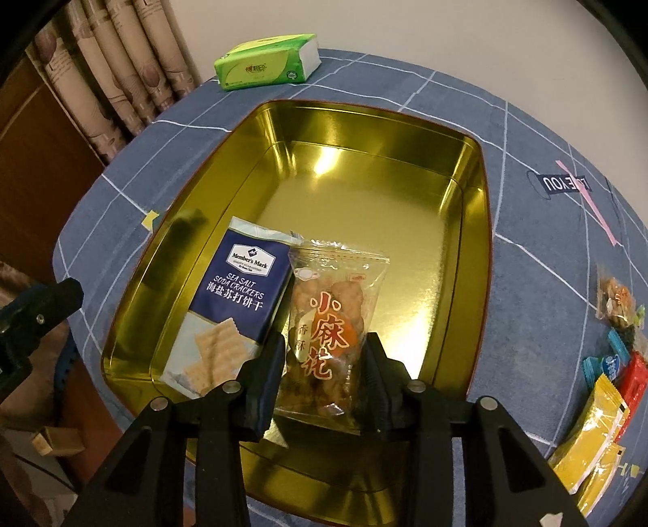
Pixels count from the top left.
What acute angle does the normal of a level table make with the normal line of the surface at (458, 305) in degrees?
88°

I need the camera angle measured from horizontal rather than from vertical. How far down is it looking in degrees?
65°

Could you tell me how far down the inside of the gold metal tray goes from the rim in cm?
5 cm

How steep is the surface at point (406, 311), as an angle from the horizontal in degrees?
1°

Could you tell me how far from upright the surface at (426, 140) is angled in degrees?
1°

